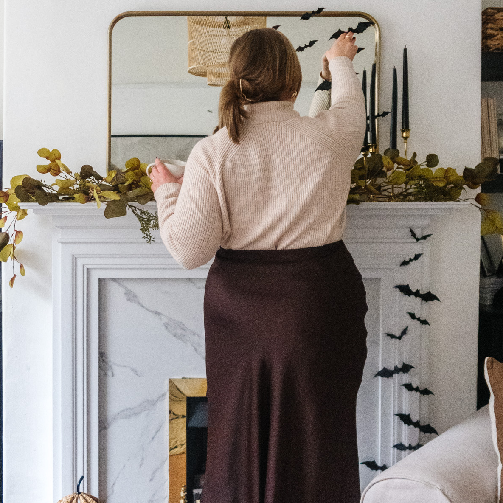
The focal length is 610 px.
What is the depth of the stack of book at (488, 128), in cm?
226.4
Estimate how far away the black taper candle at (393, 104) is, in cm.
205.1
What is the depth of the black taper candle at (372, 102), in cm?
206.2
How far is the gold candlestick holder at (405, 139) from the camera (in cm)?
203.1
